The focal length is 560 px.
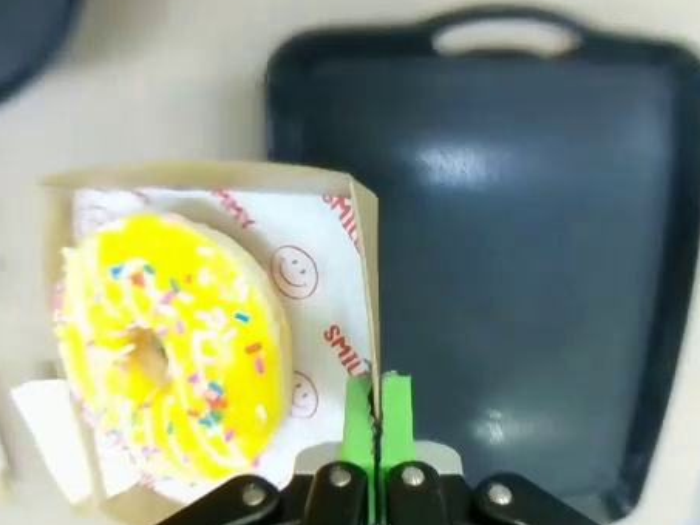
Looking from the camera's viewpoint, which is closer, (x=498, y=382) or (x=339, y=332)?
(x=339, y=332)

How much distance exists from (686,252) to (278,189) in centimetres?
30.9

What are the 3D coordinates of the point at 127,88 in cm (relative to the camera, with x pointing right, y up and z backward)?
(-14.6, 11.3, -33.5)

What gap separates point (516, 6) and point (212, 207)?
0.807ft

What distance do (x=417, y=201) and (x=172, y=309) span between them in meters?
0.219

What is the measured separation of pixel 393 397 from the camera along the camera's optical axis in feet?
0.432

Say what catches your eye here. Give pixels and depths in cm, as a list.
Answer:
- box wall (366, 263): 14.8 cm
- yellow donut (167, 343): 16.2 cm

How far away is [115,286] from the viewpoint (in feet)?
0.545

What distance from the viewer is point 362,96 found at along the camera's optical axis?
33.1 centimetres

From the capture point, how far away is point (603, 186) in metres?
0.343

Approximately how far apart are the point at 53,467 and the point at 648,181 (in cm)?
51.4

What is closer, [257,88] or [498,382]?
[257,88]

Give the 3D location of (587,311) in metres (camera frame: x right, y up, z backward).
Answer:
(0.168, -0.035, -0.372)

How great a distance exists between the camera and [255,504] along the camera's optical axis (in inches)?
3.71

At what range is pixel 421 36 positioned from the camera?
0.303 metres

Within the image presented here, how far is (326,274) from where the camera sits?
0.159 metres

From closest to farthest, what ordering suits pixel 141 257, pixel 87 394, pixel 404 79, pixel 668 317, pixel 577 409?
pixel 141 257 < pixel 87 394 < pixel 404 79 < pixel 668 317 < pixel 577 409

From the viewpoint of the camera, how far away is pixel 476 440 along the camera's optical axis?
40.8 centimetres
